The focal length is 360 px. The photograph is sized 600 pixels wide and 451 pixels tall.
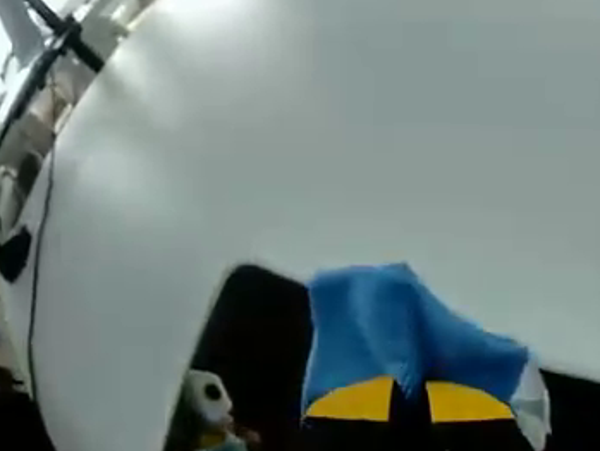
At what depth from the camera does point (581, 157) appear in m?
0.13

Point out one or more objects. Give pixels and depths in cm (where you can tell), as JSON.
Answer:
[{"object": "cloth", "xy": [382, 331], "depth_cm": 11.1}, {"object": "mirror", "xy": [253, 348]}]

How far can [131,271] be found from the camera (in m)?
0.25

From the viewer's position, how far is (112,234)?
0.28 meters

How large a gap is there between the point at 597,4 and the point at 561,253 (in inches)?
7.65

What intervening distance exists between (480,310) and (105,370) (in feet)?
0.83

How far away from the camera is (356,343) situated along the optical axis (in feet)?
0.38

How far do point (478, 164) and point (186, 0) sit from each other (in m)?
0.53

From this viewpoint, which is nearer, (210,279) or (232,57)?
(210,279)

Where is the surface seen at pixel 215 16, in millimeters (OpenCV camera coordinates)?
(-115, -243, 377)

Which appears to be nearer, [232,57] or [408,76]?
[408,76]

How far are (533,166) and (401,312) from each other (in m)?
0.10

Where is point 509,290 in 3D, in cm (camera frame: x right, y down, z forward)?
(8.3, 2.7, 12.6)

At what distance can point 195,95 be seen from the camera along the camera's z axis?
11.93 inches

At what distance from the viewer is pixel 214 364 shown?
6.97 inches

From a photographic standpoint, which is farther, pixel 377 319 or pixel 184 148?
pixel 184 148

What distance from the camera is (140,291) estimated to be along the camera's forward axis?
235 mm

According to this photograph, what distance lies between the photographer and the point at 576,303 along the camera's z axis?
110 mm
